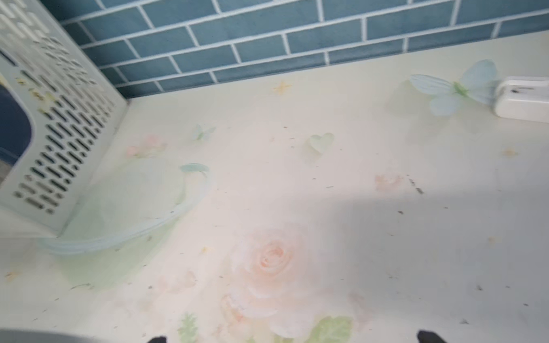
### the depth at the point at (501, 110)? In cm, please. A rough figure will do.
about 31 centimetres

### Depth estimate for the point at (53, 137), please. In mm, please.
about 417 millimetres

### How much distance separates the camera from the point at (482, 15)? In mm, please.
about 400 millimetres

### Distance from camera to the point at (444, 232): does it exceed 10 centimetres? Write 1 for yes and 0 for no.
1

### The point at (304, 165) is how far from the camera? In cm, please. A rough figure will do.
about 36 centimetres

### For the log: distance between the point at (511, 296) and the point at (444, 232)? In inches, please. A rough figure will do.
about 3 inches

